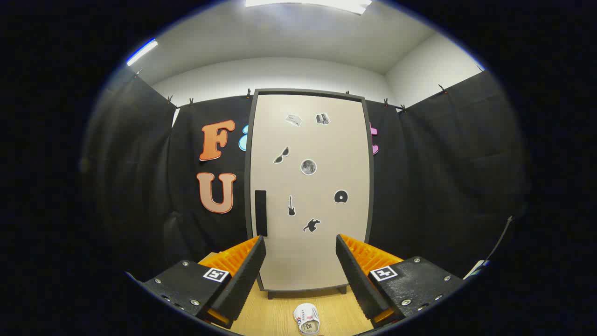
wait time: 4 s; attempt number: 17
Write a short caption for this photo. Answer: A gripper with orange fingers faces a pale, dark-framed cabinet decorated with stickers, with colourful letters on the black cloth behind.
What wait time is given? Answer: The wait time given is 4 s.
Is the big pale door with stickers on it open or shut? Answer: Shut
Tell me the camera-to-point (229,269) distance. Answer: about 8.0 cm
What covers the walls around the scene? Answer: Black cloth hangs along the walls, with a plain white wall showing above it.
